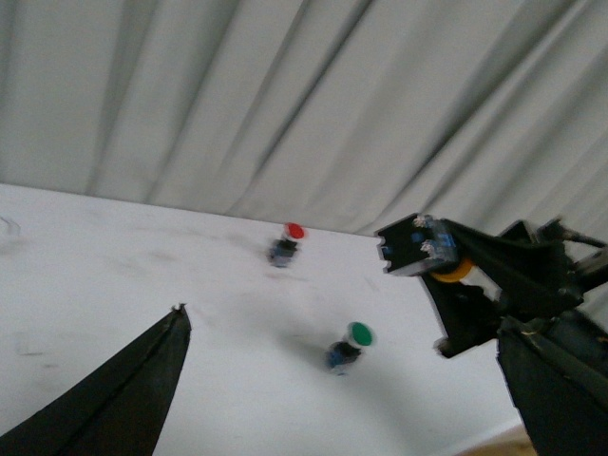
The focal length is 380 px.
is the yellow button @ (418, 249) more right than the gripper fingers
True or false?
True.
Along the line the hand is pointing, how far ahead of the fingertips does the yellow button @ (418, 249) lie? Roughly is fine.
6 inches.
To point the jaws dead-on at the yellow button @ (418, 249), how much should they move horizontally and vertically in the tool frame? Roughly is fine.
Right: 3 inches, down: 3 inches.
